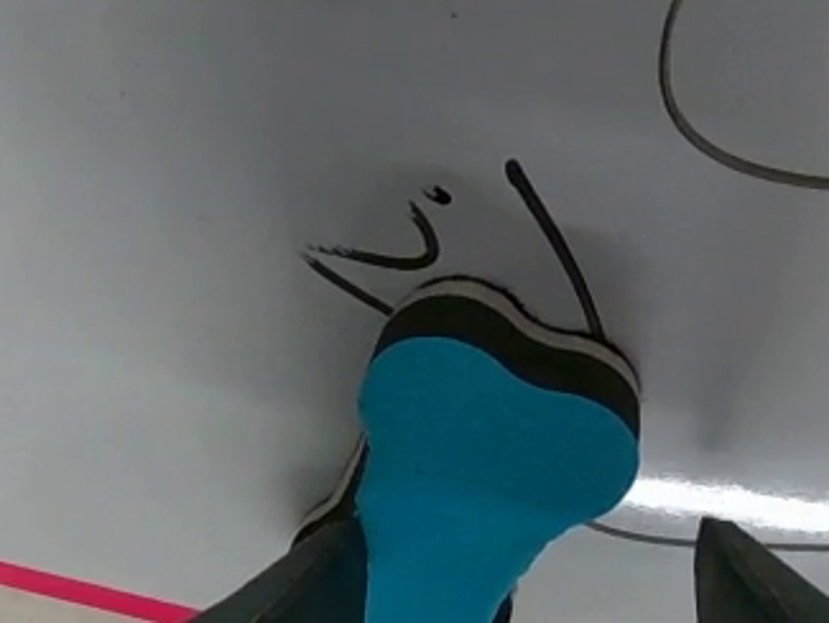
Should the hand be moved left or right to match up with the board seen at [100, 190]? left
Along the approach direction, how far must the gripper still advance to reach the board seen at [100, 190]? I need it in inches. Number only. 1.4
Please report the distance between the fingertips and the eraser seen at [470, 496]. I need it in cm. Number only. 1.5
